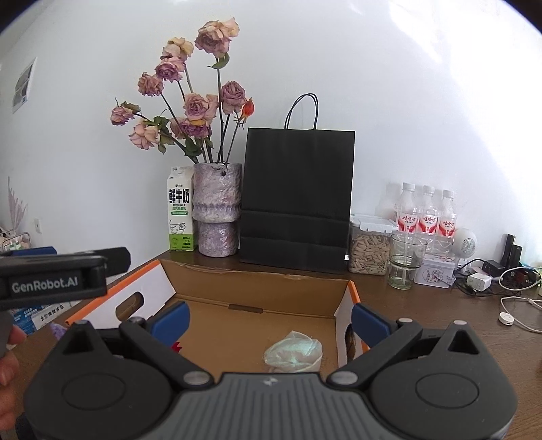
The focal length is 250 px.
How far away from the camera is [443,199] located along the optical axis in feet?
1.786

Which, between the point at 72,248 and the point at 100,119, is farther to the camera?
the point at 72,248

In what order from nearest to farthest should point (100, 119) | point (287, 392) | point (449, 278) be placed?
point (287, 392), point (449, 278), point (100, 119)

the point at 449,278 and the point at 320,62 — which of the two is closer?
the point at 449,278

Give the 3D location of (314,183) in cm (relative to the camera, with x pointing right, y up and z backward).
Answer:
(9.4, 13.3, -53.9)

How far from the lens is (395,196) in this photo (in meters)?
0.599

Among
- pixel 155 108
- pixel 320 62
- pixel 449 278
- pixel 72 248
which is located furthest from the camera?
pixel 72 248

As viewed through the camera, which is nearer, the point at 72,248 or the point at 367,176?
the point at 367,176

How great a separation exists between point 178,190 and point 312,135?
1.217ft

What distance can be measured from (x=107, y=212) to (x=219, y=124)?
0.601 meters

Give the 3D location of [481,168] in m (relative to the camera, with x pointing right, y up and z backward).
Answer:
(0.600, 0.217, -0.509)

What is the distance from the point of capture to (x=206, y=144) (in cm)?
52.8

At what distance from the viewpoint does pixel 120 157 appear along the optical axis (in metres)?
0.751

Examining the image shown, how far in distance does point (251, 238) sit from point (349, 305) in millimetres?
327

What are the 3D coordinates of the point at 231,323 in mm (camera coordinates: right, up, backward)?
(-62, -122, -370)

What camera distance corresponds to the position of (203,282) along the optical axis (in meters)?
0.412

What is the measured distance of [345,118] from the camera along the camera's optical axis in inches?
22.59

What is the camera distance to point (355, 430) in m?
0.037

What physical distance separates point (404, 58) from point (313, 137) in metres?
0.392

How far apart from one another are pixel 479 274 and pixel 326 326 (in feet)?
1.598

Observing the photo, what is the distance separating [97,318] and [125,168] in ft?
2.255

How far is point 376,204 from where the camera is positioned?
0.620 meters

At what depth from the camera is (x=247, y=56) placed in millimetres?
571
